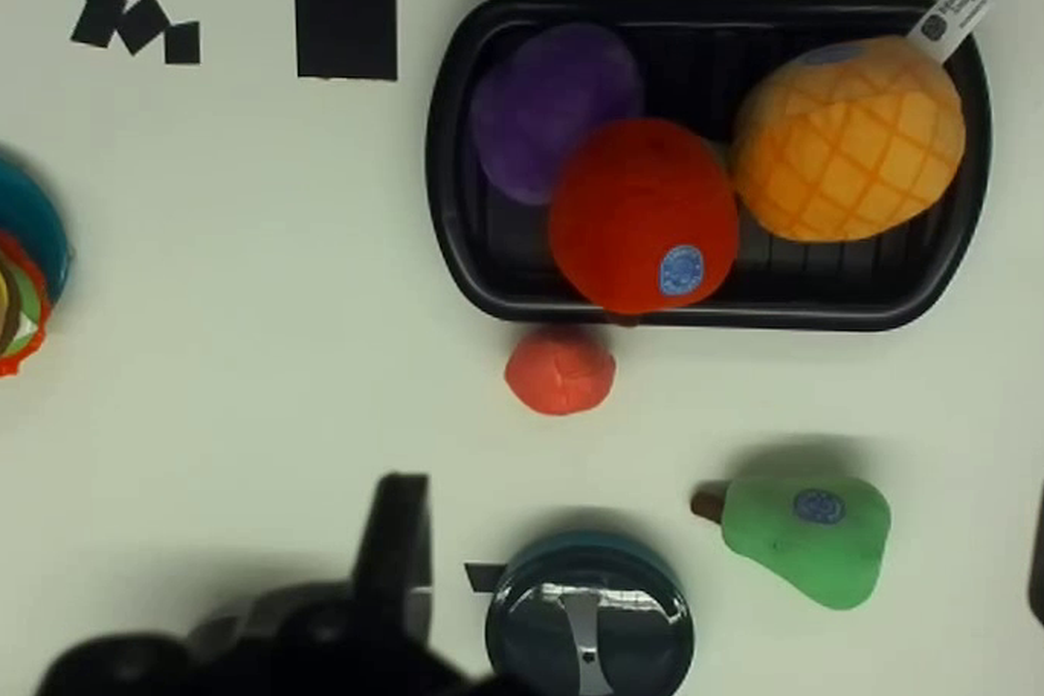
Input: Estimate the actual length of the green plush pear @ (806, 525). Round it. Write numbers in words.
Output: eight centimetres
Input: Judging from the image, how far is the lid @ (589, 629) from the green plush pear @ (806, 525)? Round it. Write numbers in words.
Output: thirteen centimetres
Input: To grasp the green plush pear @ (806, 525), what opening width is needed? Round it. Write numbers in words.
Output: five centimetres
